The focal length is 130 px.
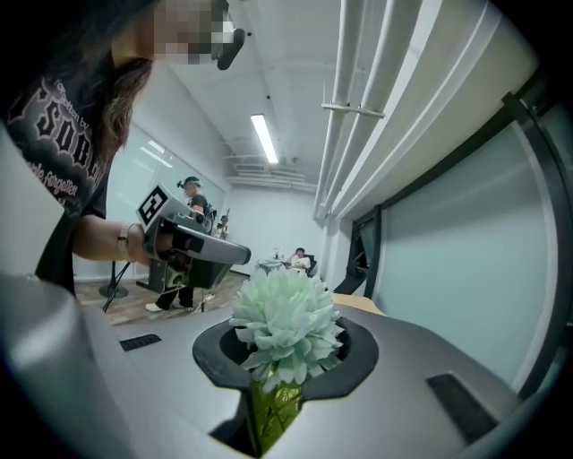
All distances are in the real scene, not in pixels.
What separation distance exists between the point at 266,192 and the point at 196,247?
150.06 inches

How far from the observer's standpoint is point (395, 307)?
39.11 inches

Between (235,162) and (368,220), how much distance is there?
3672mm

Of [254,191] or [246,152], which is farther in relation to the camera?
[254,191]

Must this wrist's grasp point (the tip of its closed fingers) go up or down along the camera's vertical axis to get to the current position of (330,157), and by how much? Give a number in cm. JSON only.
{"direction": "up", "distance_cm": 76.5}

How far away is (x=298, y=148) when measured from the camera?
2.702m

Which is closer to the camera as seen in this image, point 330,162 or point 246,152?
point 330,162

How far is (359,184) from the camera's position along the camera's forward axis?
1.555 m

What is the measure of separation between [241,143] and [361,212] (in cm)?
308.8

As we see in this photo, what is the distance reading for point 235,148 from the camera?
122.50 inches

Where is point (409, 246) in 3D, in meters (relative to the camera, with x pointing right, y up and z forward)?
(1.125, -0.155, 0.996)

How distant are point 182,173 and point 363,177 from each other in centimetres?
313.8

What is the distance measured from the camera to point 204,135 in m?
2.416

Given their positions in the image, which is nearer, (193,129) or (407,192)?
(407,192)

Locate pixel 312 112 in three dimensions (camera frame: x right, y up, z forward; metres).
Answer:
(0.399, 1.909, 1.794)

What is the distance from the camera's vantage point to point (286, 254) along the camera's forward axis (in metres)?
3.474

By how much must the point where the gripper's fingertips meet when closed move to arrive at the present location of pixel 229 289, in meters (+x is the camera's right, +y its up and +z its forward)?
(-1.138, -1.131, 2.327)

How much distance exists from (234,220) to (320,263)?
2.621m

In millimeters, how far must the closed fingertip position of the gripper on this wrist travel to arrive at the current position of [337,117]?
1126

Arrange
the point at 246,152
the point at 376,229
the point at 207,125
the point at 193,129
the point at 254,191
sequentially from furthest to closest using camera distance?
the point at 254,191, the point at 246,152, the point at 207,125, the point at 193,129, the point at 376,229

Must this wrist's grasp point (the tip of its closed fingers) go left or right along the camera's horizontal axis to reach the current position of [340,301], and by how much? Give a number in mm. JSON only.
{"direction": "right", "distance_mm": 390}

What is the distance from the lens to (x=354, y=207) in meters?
1.845

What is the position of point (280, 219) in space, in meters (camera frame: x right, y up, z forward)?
(-0.186, 0.270, 3.620)

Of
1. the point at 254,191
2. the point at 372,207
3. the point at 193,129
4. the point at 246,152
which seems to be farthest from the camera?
the point at 254,191

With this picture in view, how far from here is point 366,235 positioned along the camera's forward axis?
6.883 feet

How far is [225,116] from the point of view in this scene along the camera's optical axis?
2155 millimetres

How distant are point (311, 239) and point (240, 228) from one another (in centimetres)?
196.6
